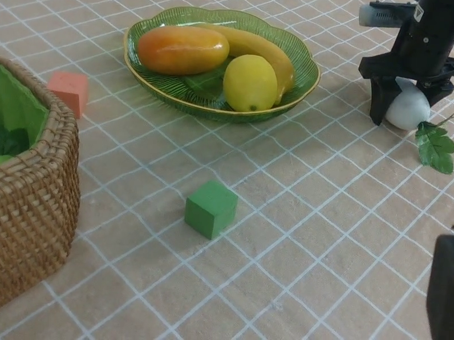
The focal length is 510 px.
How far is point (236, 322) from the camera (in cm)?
40.4
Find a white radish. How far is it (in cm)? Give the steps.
Location: (409, 110)
Opposite edges: (403, 129), (415, 86)
Apparent span = √((415 - 403)² + (129 - 86)²) = 45 px
Real span ≈ 5.3 cm
Depth = focal length × real span / apparent span = 510 × 5.3 / 45 = 60.1 cm
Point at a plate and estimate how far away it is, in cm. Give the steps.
Location: (191, 93)
Opposite edges: (124, 56), (320, 74)
Apparent span = √((320 - 124)² + (74 - 56)²) = 197 px
Real span ≈ 23.7 cm
Depth = focal length × real span / apparent span = 510 × 23.7 / 197 = 61.4 cm
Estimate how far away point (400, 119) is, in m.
0.62
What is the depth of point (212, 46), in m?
0.60
